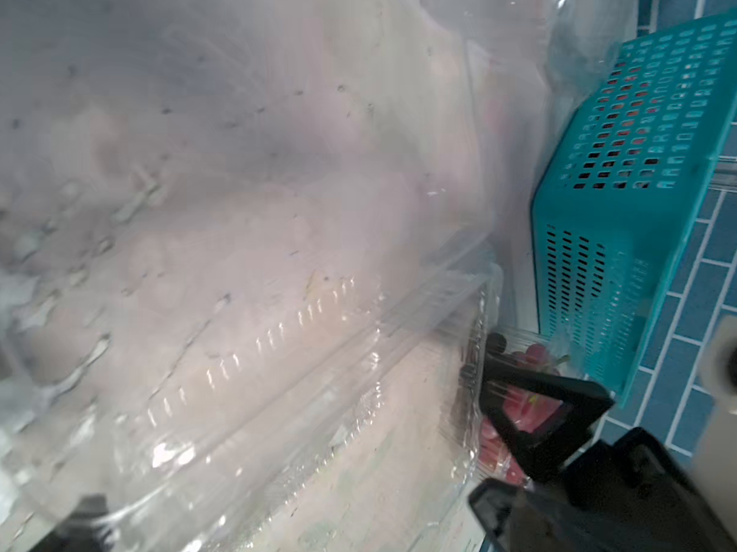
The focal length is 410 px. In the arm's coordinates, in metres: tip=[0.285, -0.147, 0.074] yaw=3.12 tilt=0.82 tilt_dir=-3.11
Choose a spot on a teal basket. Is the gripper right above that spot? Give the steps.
Teal basket: pixel (631, 167)
Going straight down, the gripper lands at: (171, 376)
Gap right in the image ≈ 0.349 m
Gap up in the image ≈ 0.023 m
Image right, in the arm's axes = (cos(yaw), sin(yaw)) = (cos(3.12), sin(3.12)) = (-1.000, 0.022)
Image up, in the arm's axes = (-sin(yaw), cos(yaw)) = (-0.022, -1.000)
Move = gap right × image right + gap up × image up = 0.349 × (-1.000, 0.022) + 0.023 × (-0.022, -1.000) = (-0.350, -0.015) m
Target = tip + move = (0.285, -0.147) + (-0.350, -0.015) = (-0.065, -0.162) m
Distance to move = √((-0.350)² + (-0.015)²) = 0.350 m
Lined up (within 0.02 m)? 0.350 ≥ 0.02, so no
